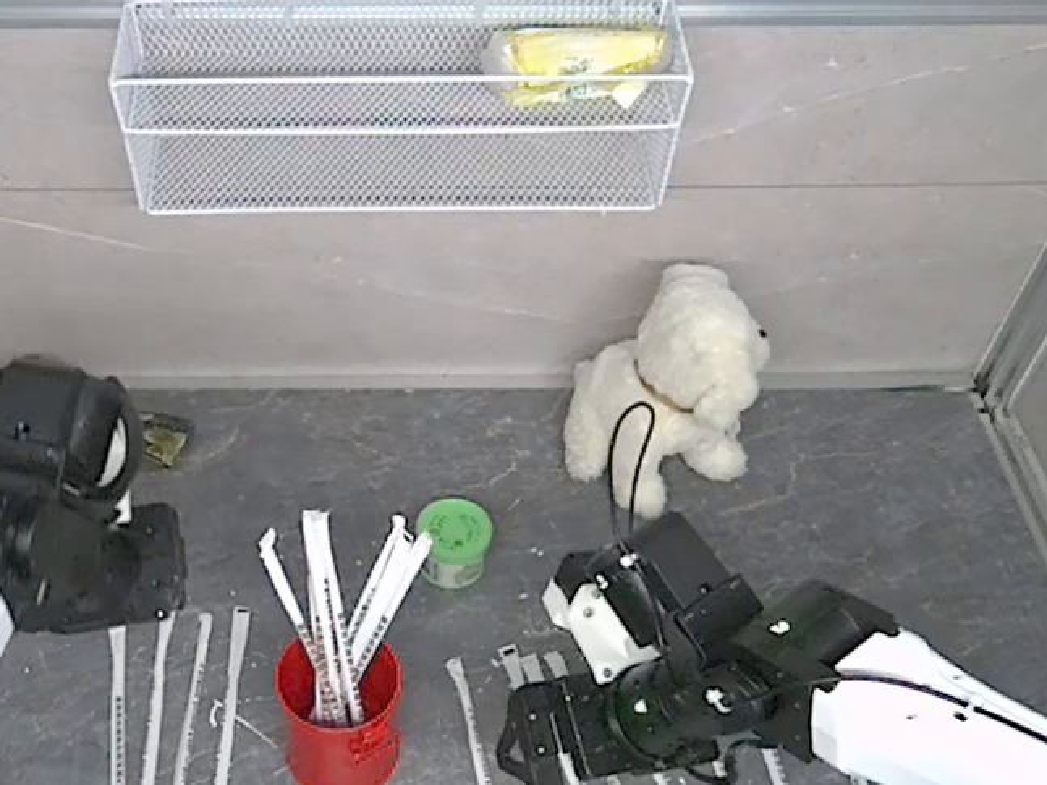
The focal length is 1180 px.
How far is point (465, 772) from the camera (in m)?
0.953
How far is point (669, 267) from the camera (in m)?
1.071
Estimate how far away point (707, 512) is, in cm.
113.2
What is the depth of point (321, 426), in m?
1.202
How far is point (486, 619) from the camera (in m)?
1.063
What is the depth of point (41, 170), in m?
1.079
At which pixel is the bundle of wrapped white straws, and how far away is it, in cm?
(337, 636), 89.6 cm
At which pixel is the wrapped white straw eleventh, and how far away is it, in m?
(167, 623), 1.039 m
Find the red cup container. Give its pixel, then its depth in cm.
(345, 763), 88.7 cm
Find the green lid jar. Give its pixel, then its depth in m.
(460, 533), 1.050 m
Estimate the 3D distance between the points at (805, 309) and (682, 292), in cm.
24.4
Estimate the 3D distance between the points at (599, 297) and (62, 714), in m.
0.649
